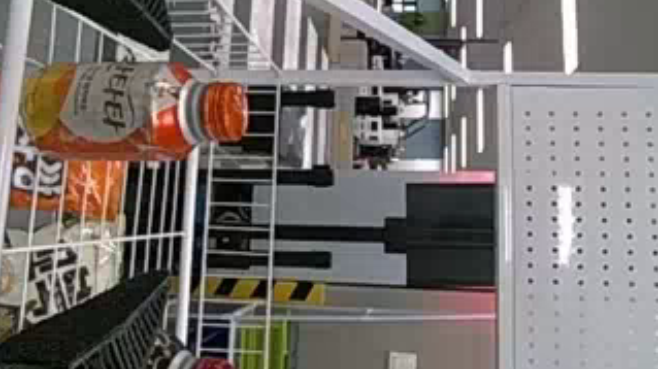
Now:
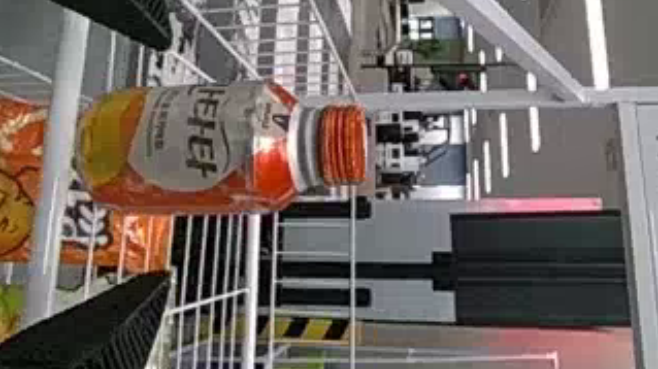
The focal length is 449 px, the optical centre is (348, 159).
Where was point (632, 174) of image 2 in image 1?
[503, 144]
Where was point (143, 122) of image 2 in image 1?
[71, 90]
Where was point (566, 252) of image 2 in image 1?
hidden
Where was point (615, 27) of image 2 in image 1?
[586, 8]
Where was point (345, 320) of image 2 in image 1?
[310, 283]
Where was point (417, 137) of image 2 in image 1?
[396, 110]
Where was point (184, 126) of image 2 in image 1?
[101, 94]
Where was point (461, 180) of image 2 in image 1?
[439, 154]
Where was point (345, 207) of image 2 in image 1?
[311, 175]
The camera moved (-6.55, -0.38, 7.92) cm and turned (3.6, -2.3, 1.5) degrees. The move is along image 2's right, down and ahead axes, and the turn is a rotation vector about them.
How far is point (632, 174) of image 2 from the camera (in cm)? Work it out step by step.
In image 1: (503, 144)
Lens distortion: small
Corrected for the turn = (503, 144) rotated by (-3.6, 2.3, -1.5) degrees = (523, 168)
Parallax in x = 523 - 632 = -109 px
Pixels from centre = 523 - 348 = 175 px
Depth = (focal length * move right - pixels from centre * move ahead) / parallax = (449 * (-6.55) - 175 * 7.92) / (-109) = (-2940.95 - 1386) / (-109) = -4326.95 / (-109) = 39.7 cm
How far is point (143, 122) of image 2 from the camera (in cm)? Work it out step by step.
In image 1: (71, 90)
Lens distortion: small
Corrected for the turn = (71, 90) rotated by (-3.6, 2.3, -1.5) degrees = (96, 127)
Parallax in x = 96 - 143 = -47 px
Pixels from centre = 96 - 348 = -252 px
Depth = (focal length * move right - pixels from centre * move ahead) / parallax = (449 * (-6.55) - (-252) * 7.92) / (-47) = (-2940.95 - (-1995.84)) / (-47) = -945.11 / (-47) = 20.1 cm
